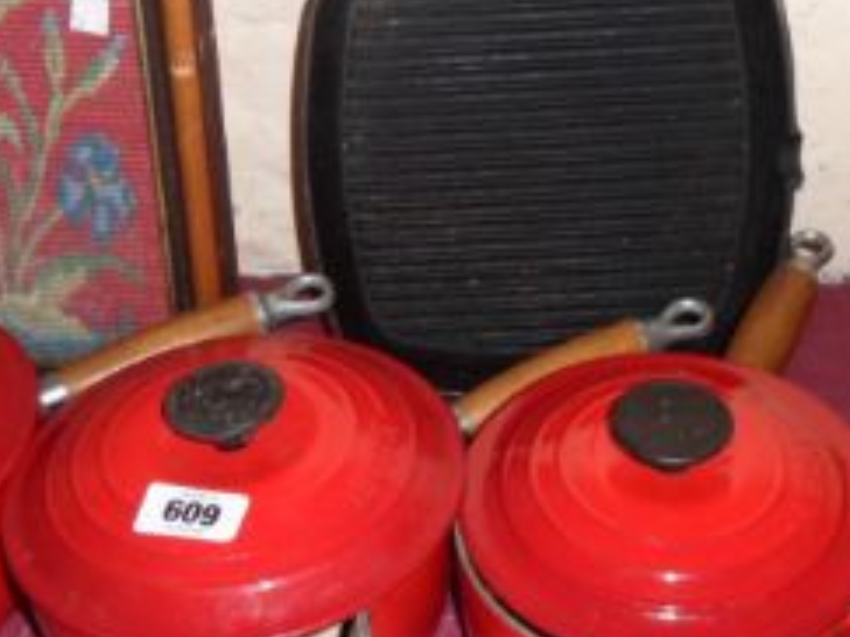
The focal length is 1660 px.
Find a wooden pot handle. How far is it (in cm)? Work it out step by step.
Position in the image: (190, 334)
Endpoints: (43, 386), (330, 285)
Size in pixels = sqrt((330 - 43)^2 + (386 - 285)^2) = 304 px
True size ≈ 15.3 cm
Depth = focal length * true size / size in pixels = 1660 * 15.3 / 304 = 83.5 cm
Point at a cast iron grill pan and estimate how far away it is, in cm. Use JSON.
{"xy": [543, 110], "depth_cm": 86.3}
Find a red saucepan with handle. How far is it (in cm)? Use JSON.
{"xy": [257, 533], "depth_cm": 67.7}
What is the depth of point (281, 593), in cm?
66.7
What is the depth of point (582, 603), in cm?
66.9
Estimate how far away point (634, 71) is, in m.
0.85
